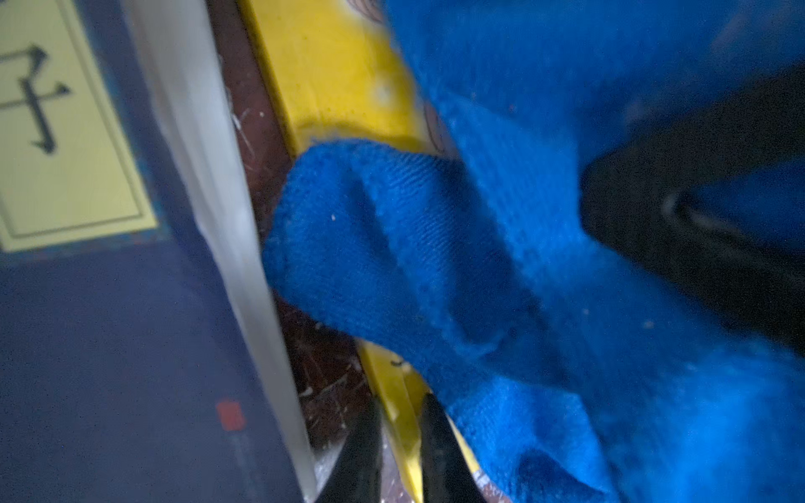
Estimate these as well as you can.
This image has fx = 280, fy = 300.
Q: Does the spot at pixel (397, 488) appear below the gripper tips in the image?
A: Yes.
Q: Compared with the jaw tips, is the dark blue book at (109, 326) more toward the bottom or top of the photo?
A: The dark blue book at (109, 326) is nearer the top of the photo than the jaw tips.
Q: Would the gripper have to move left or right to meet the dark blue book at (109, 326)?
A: The dark blue book at (109, 326)? left.
